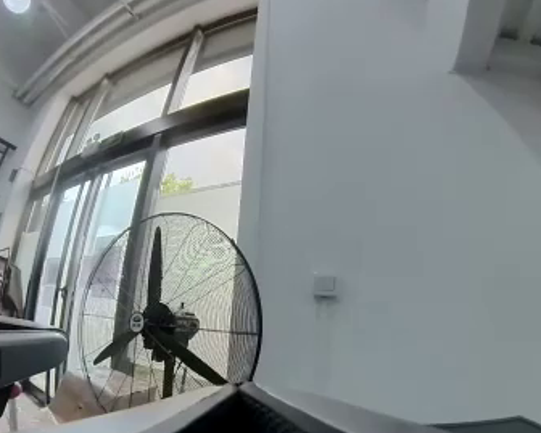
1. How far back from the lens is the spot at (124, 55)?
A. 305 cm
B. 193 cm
A
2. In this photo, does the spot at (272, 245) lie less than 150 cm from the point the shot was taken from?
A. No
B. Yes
B
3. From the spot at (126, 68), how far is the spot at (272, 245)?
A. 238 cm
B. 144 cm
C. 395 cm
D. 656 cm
C
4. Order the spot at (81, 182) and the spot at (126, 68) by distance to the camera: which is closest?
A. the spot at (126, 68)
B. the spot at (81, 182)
B
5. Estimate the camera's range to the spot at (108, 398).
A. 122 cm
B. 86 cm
B
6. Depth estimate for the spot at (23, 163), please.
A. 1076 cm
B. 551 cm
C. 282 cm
C
